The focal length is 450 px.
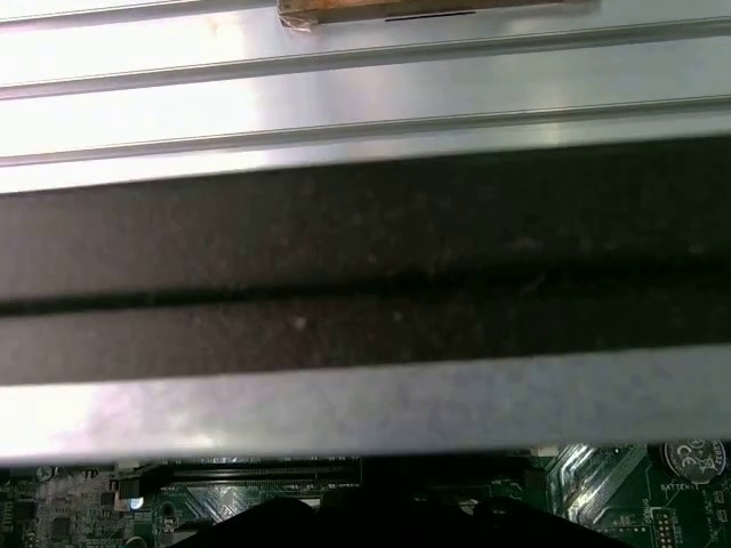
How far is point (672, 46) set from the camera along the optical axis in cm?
21.1

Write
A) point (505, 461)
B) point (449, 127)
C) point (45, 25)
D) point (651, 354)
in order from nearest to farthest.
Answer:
point (651, 354)
point (505, 461)
point (449, 127)
point (45, 25)

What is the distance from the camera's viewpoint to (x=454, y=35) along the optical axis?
0.219 m

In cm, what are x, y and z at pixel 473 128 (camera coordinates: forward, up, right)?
(21.5, 7.2, 5.1)

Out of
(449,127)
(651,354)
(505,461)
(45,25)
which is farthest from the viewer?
(45,25)

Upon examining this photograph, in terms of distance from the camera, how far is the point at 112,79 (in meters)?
0.231

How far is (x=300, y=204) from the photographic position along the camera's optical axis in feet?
0.093

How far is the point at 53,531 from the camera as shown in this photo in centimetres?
17.3

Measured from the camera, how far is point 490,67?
0.217 meters

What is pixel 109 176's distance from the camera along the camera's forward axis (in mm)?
226

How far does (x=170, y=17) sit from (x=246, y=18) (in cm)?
4.1

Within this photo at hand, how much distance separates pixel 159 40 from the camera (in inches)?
9.12

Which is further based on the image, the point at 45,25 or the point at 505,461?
the point at 45,25

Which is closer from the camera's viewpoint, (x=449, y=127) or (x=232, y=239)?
(x=232, y=239)

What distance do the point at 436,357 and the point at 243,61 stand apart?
0.784 ft

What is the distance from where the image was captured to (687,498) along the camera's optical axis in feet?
0.518

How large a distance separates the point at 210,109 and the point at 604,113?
0.191 metres

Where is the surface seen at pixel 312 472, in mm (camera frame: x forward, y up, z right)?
(168, -72, -20)

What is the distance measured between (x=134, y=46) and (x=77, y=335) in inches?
10.18

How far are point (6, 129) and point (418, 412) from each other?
29.3 centimetres

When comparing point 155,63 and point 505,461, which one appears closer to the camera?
point 505,461

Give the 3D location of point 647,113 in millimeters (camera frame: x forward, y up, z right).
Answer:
(209, 78, 132)

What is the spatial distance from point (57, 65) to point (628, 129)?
0.289 m
